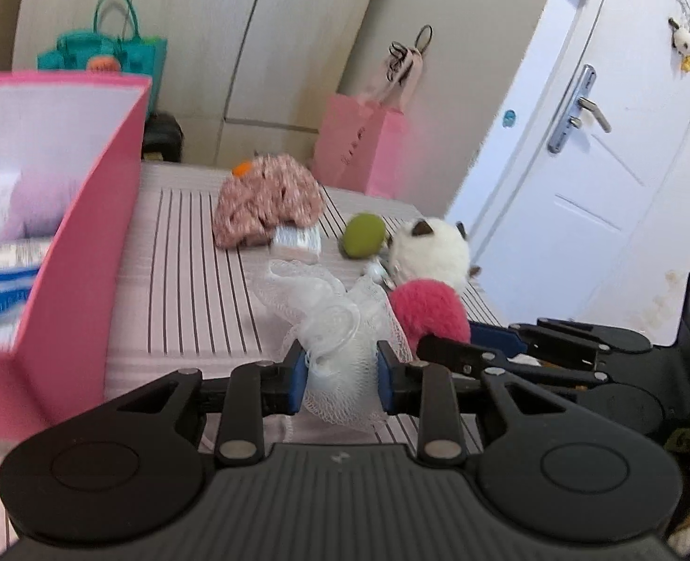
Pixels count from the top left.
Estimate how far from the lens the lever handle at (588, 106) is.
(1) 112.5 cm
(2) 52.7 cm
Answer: (2)
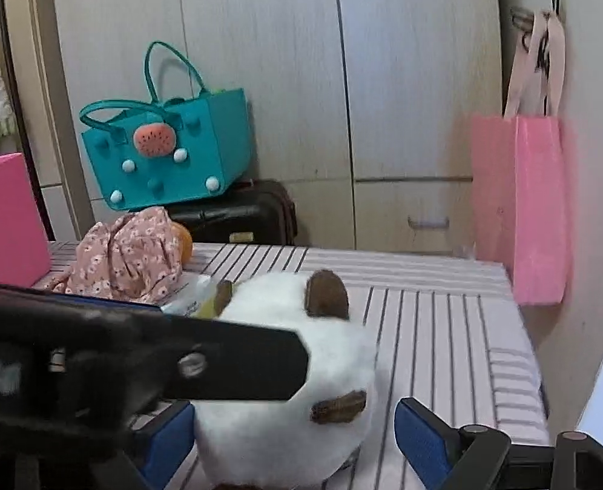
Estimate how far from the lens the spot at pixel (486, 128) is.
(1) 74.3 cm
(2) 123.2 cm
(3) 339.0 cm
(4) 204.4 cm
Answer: (1)
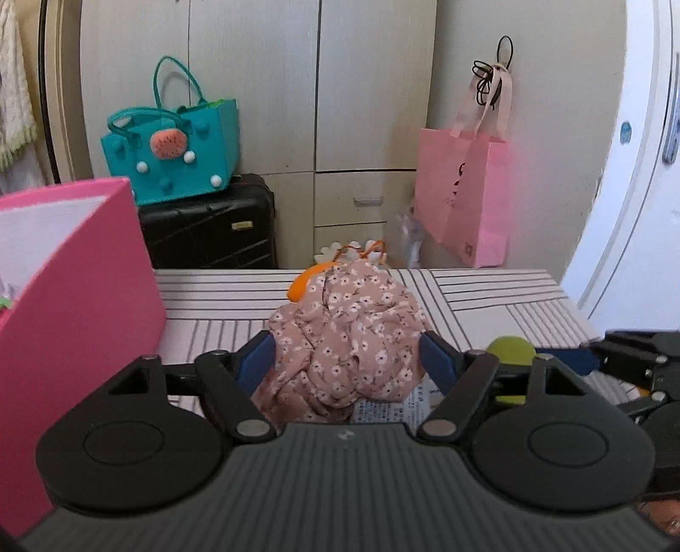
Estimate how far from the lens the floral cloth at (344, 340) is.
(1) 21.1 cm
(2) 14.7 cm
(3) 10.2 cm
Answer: (2)
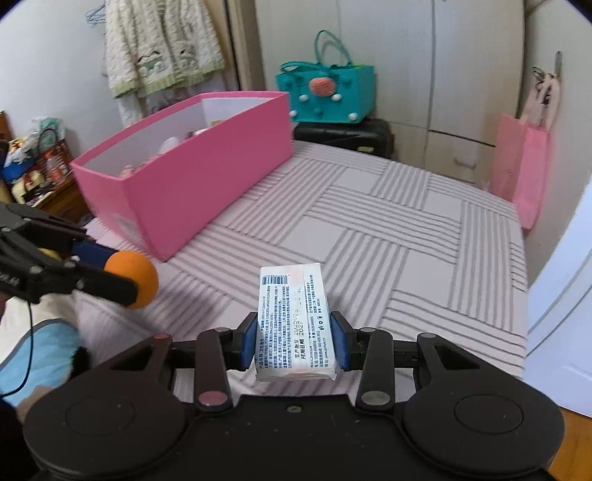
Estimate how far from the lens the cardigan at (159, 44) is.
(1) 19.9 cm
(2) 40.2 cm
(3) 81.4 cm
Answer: (3)
